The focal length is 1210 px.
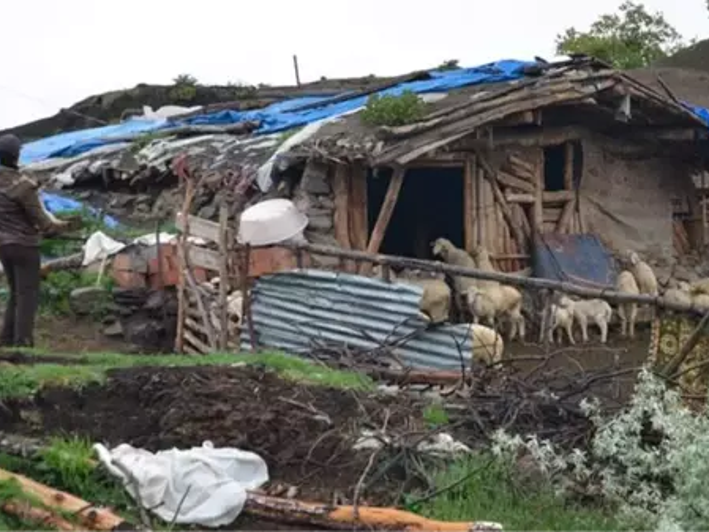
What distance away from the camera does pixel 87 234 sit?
53.1 feet

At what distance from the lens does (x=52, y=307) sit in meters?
13.6

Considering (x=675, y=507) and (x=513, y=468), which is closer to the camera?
(x=675, y=507)

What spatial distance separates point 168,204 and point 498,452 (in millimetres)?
12826

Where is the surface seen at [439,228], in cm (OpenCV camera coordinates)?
(126, -56, 1786)

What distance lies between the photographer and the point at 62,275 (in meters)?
14.2

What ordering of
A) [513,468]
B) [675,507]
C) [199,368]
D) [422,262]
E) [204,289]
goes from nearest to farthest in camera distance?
[675,507] < [513,468] < [199,368] < [422,262] < [204,289]

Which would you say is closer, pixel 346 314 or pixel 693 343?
pixel 693 343

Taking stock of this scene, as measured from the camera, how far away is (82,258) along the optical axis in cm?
1485

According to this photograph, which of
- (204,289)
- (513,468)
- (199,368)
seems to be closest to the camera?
(513,468)

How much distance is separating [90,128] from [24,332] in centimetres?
1507

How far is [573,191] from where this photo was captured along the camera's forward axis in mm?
15690

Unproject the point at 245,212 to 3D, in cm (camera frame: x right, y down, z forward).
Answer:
(-116, -57, 1286)

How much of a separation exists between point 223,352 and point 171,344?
2.67 m

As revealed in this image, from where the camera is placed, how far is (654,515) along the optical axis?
17.2 ft

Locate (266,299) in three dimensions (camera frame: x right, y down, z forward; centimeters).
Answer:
(-88, 33, 1199)

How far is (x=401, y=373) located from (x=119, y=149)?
37.7ft

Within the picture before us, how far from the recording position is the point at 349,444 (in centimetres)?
623

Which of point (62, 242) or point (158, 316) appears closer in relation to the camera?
point (158, 316)

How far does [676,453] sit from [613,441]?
1.42 ft

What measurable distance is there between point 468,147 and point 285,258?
327 cm

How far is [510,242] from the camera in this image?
15105mm

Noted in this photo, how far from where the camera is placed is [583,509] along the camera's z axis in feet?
19.0
